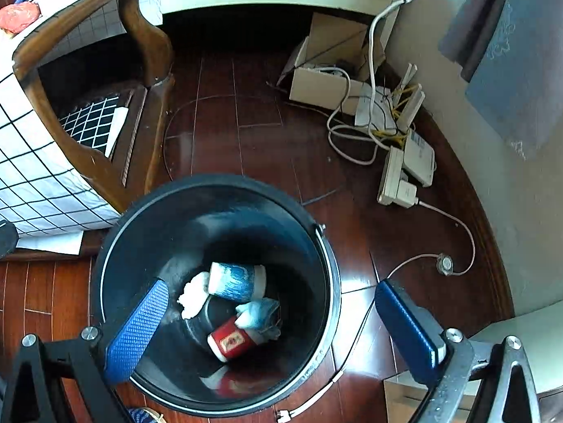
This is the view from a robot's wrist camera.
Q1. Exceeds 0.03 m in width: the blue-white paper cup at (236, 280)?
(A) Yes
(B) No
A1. (A) Yes

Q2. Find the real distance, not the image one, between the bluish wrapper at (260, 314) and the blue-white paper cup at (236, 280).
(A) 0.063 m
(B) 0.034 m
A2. (A) 0.063 m

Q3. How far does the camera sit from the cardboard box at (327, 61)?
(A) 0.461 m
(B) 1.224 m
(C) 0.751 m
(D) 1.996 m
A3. (C) 0.751 m

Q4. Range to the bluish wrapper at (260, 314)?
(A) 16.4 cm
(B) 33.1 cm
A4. (B) 33.1 cm

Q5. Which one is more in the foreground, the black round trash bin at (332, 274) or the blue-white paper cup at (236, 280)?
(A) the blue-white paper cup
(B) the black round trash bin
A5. (B) the black round trash bin

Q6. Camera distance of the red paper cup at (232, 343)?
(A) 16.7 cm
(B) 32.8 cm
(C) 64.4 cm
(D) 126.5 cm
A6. (B) 32.8 cm

